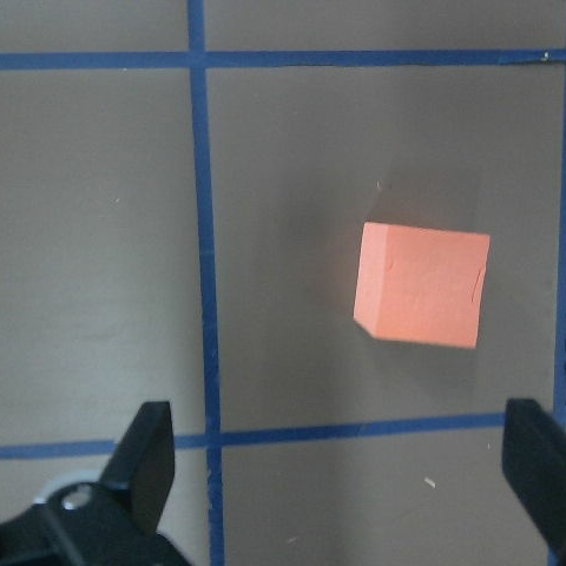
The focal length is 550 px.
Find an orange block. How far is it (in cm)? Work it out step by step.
Pixel: (420, 283)
Edges: (414, 341), (426, 229)
Size in pixels = sqrt((426 - 414)**2 + (341 - 229)**2) = 113 px
Physical size ~ 6.3 cm
Depth = focal length * physical size / size in pixels = 550 * 6.3 / 113 = 30.7 cm
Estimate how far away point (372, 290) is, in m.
0.322
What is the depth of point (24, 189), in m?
0.337
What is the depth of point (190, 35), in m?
0.336
